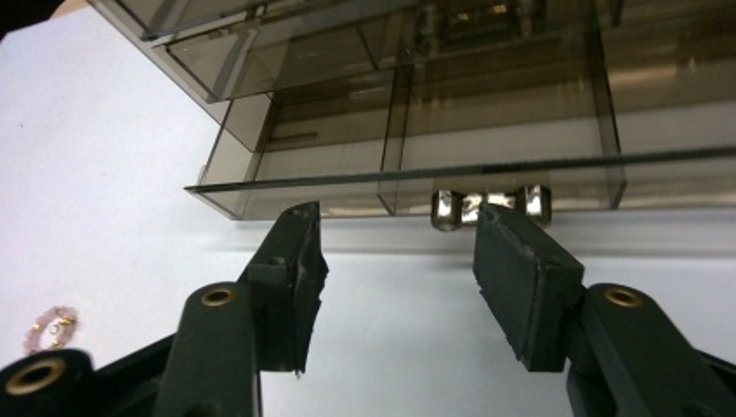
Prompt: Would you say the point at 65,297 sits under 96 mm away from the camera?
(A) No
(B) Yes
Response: (A) No

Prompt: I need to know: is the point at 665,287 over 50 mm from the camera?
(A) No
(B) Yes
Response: (B) Yes

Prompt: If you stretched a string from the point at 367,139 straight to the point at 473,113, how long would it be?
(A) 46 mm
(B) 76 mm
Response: (A) 46 mm

